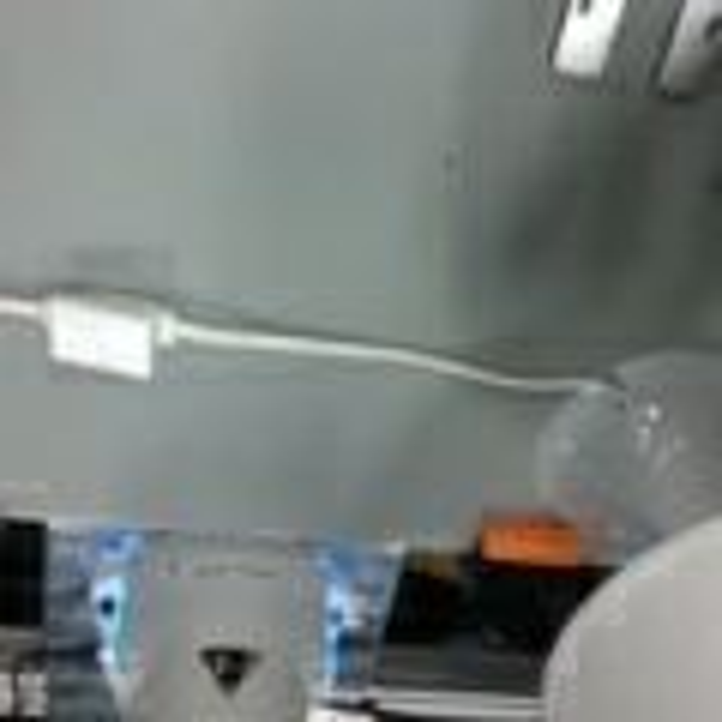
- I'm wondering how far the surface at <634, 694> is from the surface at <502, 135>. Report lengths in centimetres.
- 23.3 cm
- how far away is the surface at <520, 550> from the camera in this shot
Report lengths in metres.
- 0.524 m
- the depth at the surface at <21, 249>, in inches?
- 15.9 in
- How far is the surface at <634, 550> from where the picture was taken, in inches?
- 21.3 in
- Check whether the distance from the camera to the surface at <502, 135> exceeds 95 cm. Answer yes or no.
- no
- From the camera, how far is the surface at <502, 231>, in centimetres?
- 42.0 cm
